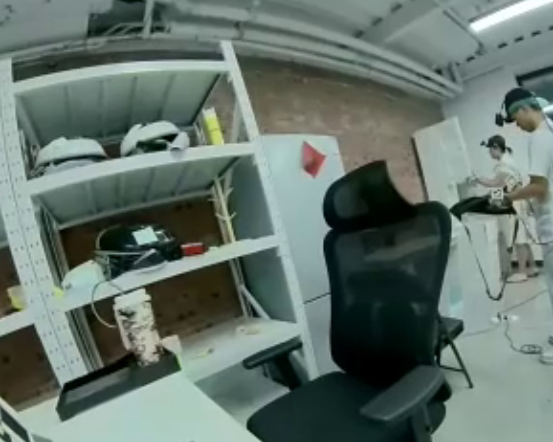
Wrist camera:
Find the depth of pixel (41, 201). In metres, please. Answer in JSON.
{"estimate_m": 0.973}

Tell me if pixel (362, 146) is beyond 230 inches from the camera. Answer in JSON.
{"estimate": false}

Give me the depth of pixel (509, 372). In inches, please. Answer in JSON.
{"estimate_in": 49.4}

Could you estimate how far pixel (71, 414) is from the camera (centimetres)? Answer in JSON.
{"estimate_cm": 42.9}

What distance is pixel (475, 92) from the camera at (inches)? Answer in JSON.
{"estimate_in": 140.9}

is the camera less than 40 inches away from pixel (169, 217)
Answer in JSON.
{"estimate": false}

